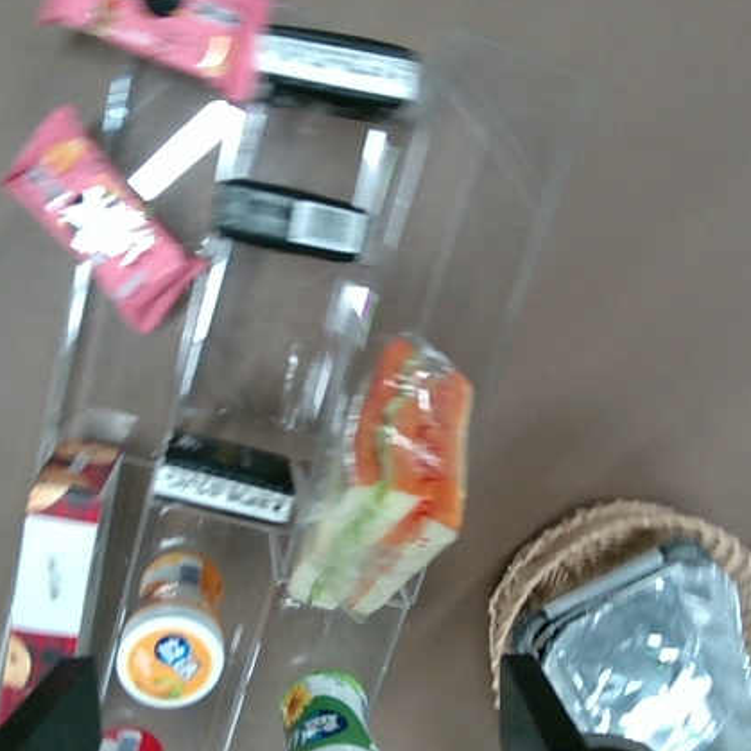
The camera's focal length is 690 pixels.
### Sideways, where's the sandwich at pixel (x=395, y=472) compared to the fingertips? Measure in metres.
right 0.027 meters

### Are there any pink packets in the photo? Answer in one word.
Yes

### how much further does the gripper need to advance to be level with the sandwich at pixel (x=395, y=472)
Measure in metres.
0.113 meters

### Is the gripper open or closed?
The gripper is open.

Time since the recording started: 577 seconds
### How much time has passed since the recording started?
577 seconds

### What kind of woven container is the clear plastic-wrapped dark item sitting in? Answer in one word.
Basket

